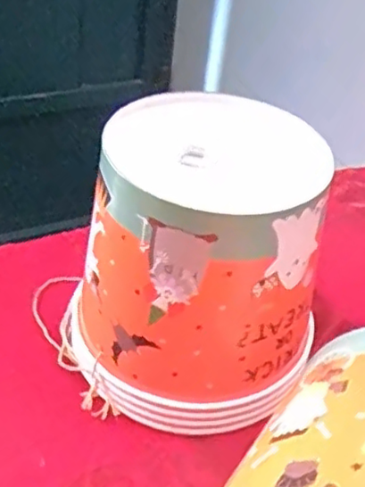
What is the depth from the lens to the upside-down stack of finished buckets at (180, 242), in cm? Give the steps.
Edge pixels: (198, 91), (198, 435)
Physical size across the view ≈ 21.9 cm
Size in the image = 435 - 91 = 344 px
Focal length ≈ 640 px
Depth = focal length · physical size / size in the image = 640 · 21.9 / 344 = 40.7 cm
